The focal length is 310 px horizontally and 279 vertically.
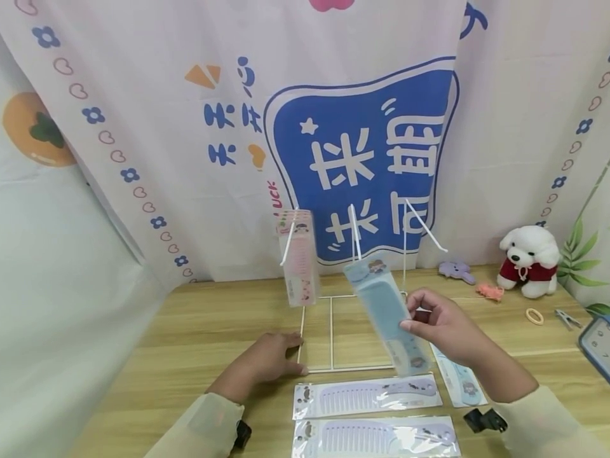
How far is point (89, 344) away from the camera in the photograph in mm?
622

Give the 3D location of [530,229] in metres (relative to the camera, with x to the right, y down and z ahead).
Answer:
(0.497, 0.002, 0.618)

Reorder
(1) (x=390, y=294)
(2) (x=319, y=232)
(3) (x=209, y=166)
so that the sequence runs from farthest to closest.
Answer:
(2) (x=319, y=232) → (3) (x=209, y=166) → (1) (x=390, y=294)

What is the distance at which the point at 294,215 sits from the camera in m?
0.584

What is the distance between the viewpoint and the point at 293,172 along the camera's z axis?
0.612 meters

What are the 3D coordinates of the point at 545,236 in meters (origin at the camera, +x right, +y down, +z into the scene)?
(0.514, 0.019, 0.595)

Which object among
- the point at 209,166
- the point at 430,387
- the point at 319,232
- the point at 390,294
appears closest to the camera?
the point at 390,294

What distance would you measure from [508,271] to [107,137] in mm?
948

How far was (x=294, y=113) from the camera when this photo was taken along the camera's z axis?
1.753 ft

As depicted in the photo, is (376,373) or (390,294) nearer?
(390,294)

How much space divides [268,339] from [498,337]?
1.564ft

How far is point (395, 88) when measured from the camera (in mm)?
515

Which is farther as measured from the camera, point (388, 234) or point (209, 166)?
point (388, 234)

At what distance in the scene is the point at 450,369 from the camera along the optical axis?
550 mm

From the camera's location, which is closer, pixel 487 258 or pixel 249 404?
pixel 249 404

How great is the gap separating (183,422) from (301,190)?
45.4 centimetres

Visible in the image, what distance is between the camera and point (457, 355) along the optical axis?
0.391 metres

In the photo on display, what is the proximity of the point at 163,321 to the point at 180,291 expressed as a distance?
121 millimetres

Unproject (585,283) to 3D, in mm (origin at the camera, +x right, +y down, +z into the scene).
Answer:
(638, 139, 619)

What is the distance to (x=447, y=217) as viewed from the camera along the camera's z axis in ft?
2.313

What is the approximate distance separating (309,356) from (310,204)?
1.137 ft

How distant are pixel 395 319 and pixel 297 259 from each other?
0.822ft

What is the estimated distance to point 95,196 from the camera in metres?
0.683
